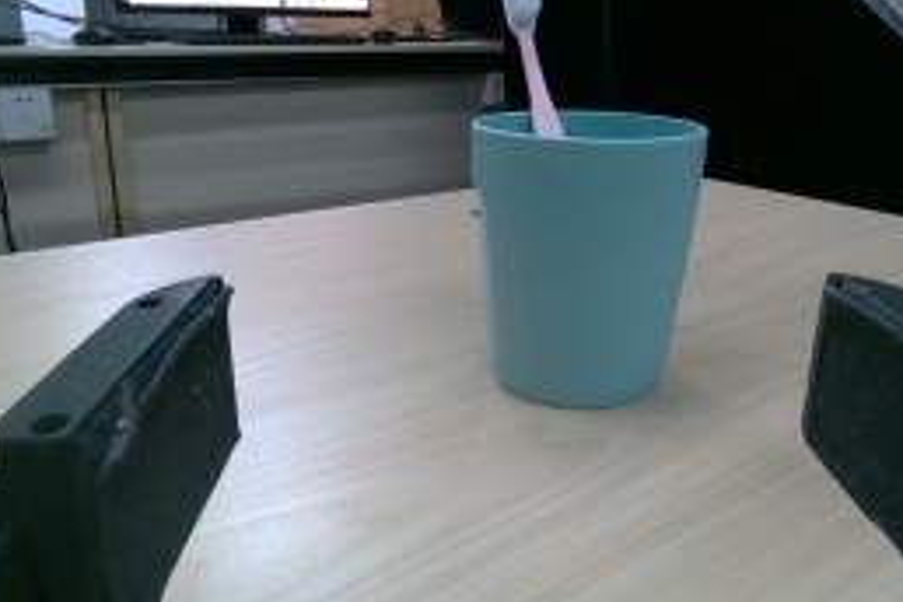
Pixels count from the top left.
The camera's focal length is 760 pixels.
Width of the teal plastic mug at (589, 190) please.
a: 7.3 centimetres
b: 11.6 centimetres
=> a
